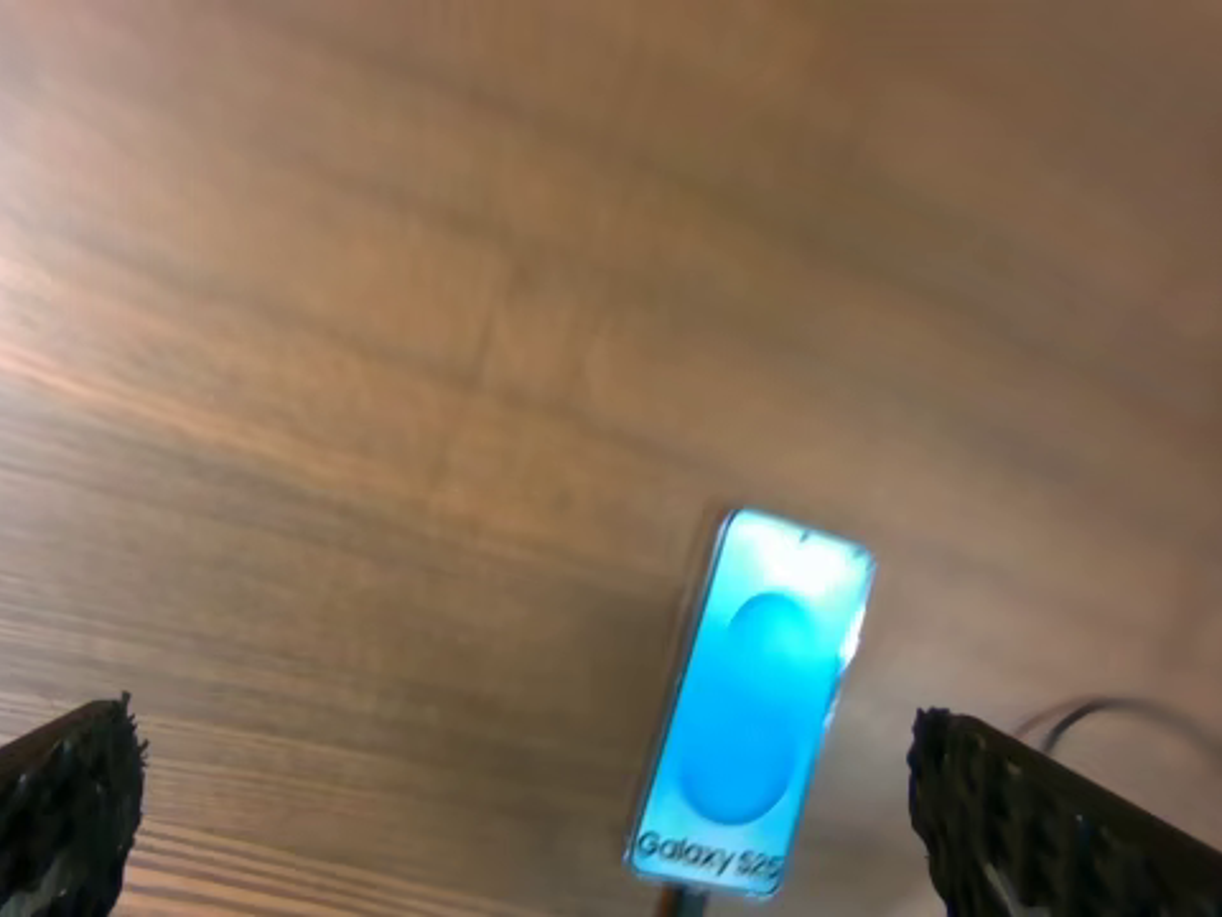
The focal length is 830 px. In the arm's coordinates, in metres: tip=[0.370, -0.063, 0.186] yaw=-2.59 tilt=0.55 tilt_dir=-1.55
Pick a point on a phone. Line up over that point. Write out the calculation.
Phone: pixel (790, 574)
Where the gripper would land: (368, 563)
Offset right in the picture ≈ 0.165 m
Offset up in the picture ≈ -0.008 m
Picture right, in the arm's axes = (cos(yaw), sin(yaw)) = (cos(-2.59), sin(-2.59)) = (-0.852, -0.524)
Picture up, in the arm's axes = (-sin(yaw), cos(yaw)) = (0.524, -0.852)
Move = offset right * picture right + offset up * picture up = 0.165 * (-0.852, -0.524) + (-0.008) * (0.524, -0.852) = (-0.145, -0.080) m
Goal = tip + move = (0.370, -0.063) + (-0.145, -0.080) = (0.225, -0.143) m
Length of the move = sqrt((-0.145)^2 + (-0.080)^2) = 0.166 m
Lined up before the move (within 0.02 m)? 0.166 >= 0.02, so no
